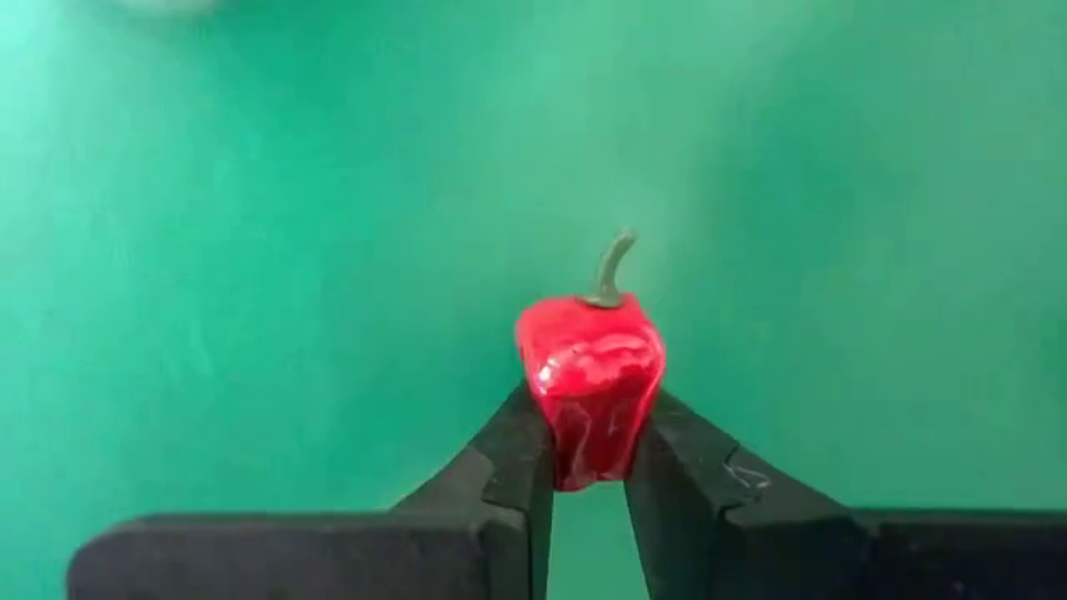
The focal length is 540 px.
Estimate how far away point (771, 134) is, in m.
0.150
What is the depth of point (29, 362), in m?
0.133
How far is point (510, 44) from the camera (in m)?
0.145
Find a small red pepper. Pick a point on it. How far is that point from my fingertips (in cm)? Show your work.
Where the fingertips would meet: at (588, 399), depth ≈ 11.0 cm
Small red pepper: at (589, 385), depth ≈ 8.5 cm
Ahead = object depth - fingertip depth = 8.5 - 11.0 = -2.5 cm
Right of the fingertips ≈ -0.2 cm
Down from the fingertips ≈ -0.6 cm
Distance = √(ahead² + right² + down²) = √((-2.5)² + (-0.2)² + (-0.6)²) = 2.6 cm
